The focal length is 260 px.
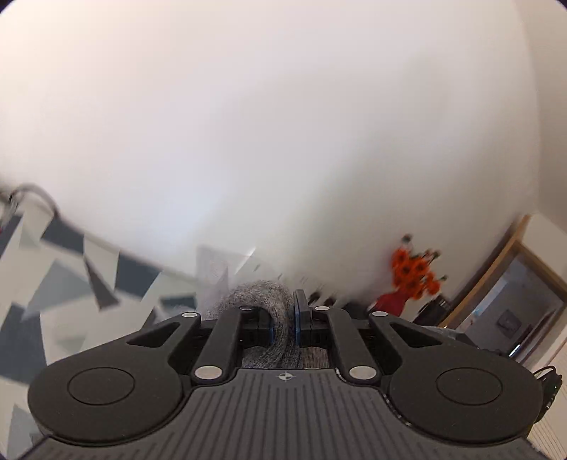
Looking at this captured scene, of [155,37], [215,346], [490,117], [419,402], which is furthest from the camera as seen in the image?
[490,117]

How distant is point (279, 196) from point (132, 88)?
0.40m

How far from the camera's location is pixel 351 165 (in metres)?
0.63

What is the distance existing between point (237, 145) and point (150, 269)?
314mm

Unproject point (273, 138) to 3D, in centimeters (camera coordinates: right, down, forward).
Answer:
(-2.3, -19.6, 53.1)

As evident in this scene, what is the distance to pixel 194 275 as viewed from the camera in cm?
59.5

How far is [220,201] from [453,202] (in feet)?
2.82

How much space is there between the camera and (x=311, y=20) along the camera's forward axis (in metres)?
0.42

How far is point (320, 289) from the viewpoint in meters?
0.82

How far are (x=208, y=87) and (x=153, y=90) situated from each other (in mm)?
108

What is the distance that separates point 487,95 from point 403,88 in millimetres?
497

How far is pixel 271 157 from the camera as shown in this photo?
550 millimetres

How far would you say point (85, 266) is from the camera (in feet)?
1.17

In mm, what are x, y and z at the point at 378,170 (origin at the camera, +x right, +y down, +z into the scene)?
(254, -166, 667)

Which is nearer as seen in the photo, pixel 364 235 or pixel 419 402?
pixel 419 402

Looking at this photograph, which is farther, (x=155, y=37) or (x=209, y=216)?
(x=209, y=216)

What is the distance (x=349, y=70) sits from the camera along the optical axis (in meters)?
0.51

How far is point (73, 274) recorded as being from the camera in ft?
1.05

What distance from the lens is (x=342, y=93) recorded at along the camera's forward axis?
0.53 metres

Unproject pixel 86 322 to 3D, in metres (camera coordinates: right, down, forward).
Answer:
(-0.276, 0.127, 0.276)

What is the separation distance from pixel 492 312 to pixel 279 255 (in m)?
2.58

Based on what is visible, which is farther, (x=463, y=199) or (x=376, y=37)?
(x=463, y=199)

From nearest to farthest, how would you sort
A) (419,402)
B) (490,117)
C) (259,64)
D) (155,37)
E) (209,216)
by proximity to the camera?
1. (419,402)
2. (155,37)
3. (259,64)
4. (209,216)
5. (490,117)
